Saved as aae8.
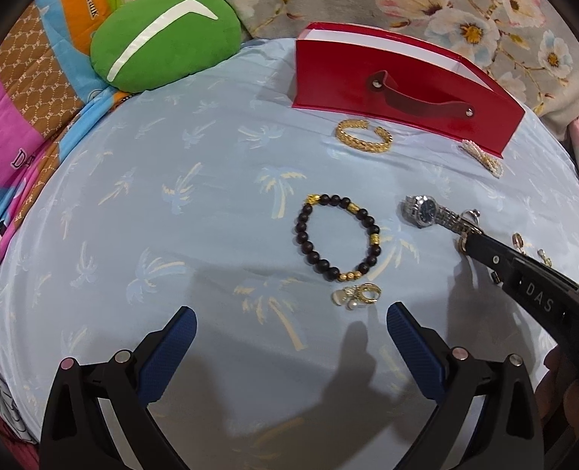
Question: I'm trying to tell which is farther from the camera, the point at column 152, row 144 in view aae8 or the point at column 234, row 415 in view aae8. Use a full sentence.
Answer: That would be the point at column 152, row 144 in view aae8.

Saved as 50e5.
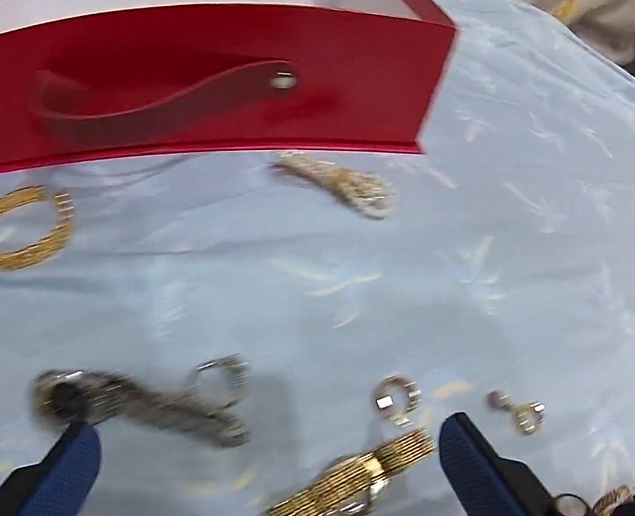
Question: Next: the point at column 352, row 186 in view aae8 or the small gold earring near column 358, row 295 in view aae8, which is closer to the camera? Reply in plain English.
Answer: Should be the small gold earring near column 358, row 295 in view aae8.

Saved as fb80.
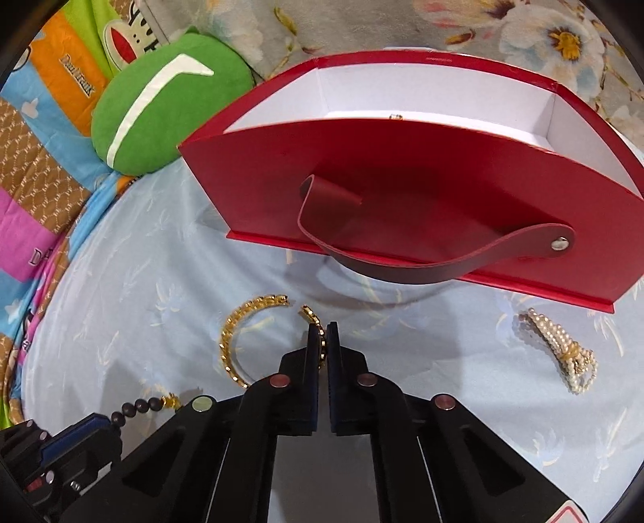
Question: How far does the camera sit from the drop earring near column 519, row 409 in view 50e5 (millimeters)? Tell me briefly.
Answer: About 171 millimetres.

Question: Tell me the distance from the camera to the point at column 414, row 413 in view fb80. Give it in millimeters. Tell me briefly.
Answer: Close to 68 millimetres.

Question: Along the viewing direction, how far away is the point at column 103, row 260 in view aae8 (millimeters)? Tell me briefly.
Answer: Roughly 152 millimetres.

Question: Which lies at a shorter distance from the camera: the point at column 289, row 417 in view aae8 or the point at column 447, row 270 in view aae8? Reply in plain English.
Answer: The point at column 289, row 417 in view aae8, by the look of it.

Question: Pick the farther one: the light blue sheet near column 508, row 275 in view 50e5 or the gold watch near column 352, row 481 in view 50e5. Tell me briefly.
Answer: The light blue sheet.

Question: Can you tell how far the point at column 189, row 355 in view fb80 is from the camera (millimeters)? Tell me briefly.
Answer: 142 millimetres, roughly.

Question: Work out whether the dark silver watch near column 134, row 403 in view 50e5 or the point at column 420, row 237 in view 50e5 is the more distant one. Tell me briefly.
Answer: The point at column 420, row 237 in view 50e5 is further.

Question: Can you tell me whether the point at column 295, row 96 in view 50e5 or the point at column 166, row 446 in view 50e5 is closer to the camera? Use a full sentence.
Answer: The closer one is the point at column 166, row 446 in view 50e5.

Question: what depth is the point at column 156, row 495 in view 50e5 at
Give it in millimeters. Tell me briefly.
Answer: 127 millimetres or so.

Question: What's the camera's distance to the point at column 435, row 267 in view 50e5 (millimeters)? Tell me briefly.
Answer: Estimated at 213 millimetres.

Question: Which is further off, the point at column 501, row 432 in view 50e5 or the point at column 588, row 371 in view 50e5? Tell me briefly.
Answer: The point at column 588, row 371 in view 50e5 is further.

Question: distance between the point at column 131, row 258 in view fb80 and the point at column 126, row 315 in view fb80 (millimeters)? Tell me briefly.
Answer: Approximately 82 millimetres.

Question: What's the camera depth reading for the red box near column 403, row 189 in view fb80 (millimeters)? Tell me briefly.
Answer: 103 millimetres, roughly.

